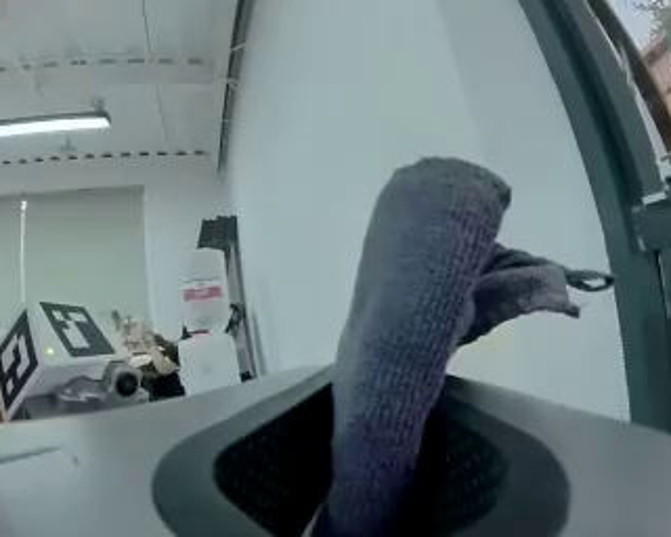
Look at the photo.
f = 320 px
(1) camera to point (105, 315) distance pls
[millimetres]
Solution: 3556 millimetres
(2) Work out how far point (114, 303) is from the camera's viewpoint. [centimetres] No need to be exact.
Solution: 359 centimetres
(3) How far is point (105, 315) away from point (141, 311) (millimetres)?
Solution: 470 millimetres
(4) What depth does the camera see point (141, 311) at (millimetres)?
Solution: 3667 millimetres
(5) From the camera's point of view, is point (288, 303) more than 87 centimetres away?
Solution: yes
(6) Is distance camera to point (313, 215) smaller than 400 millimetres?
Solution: no
